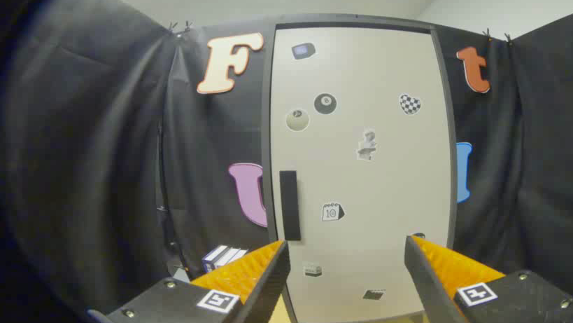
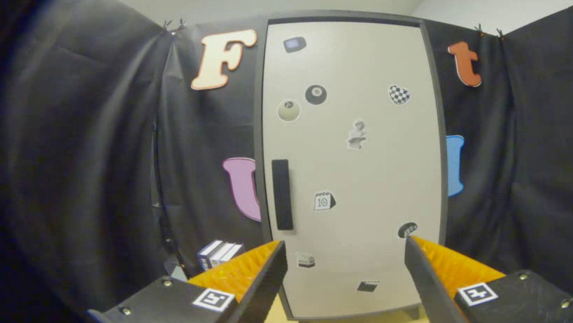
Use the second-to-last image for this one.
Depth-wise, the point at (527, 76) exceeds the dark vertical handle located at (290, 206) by 4.1 inches.
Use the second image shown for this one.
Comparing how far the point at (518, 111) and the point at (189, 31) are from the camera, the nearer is the point at (518, 111).
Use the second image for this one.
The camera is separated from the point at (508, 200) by 27.6 inches.
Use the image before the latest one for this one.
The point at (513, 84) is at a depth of 22.8 inches.
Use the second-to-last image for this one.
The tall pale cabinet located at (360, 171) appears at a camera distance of 15.2 inches.
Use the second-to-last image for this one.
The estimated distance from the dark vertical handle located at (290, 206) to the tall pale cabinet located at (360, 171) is 5.6 inches.
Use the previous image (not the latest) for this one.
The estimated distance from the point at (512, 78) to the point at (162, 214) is 69.3 inches.
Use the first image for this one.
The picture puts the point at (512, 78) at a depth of 22.8 inches.
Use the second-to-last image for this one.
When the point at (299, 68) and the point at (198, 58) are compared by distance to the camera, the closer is the point at (299, 68).
